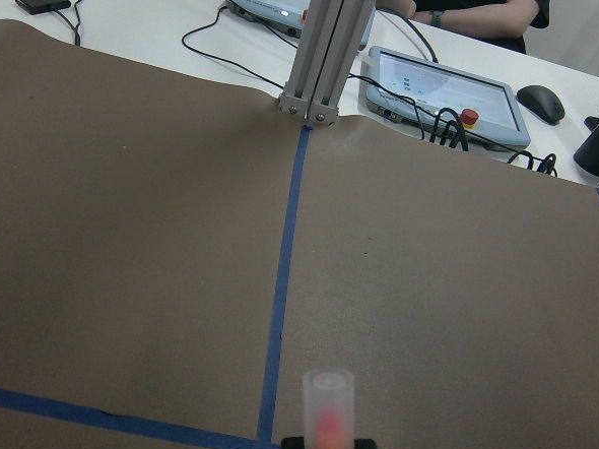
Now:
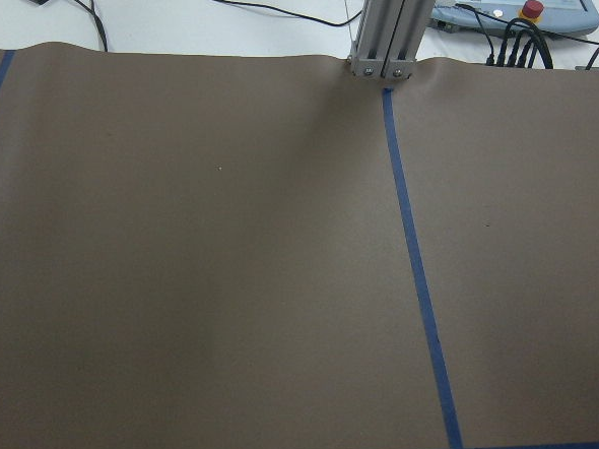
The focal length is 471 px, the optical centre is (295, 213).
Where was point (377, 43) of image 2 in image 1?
[303, 84]
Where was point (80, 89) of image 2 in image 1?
[23, 60]
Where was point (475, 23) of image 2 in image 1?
[414, 116]
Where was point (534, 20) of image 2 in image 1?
[469, 125]
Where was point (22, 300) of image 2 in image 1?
out of view
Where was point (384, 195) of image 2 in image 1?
[274, 205]
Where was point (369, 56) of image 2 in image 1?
[295, 95]
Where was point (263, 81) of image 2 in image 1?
[196, 95]
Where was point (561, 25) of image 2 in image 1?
[494, 136]
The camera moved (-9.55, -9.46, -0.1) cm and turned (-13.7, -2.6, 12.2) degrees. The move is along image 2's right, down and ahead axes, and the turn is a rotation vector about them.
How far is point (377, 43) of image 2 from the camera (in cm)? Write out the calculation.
Same point in image 1: (303, 84)
Lens distortion: small
With the camera's turn undone = (303, 84) rotated by (13.7, 2.6, -12.2) degrees = (283, -48)
Parallax in x = 283 - 377 = -94 px
Pixels from centre = 283 - 295 = -12 px
Depth = (focal length * move right - pixels from centre * move ahead) / parallax = (471 * (-9.55) - (-12) * (-0.1)) / (-94) = (-4498.05 - 1.2) / (-94) = -4499.25 / (-94) = 47.9 cm
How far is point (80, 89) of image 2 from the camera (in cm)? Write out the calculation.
Same point in image 1: (23, 60)
Lens distortion: small
With the camera's turn undone = (23, 60) rotated by (13.7, 2.6, -12.2) degrees = (-14, -4)
Parallax in x = -14 - 80 = -94 px
Pixels from centre = -14 - 295 = -309 px
Depth = (focal length * move right - pixels from centre * move ahead) / parallax = (471 * (-9.55) - (-309) * (-0.1)) / (-94) = (-4498.05 - 30.9) / (-94) = -4528.95 / (-94) = 48.2 cm
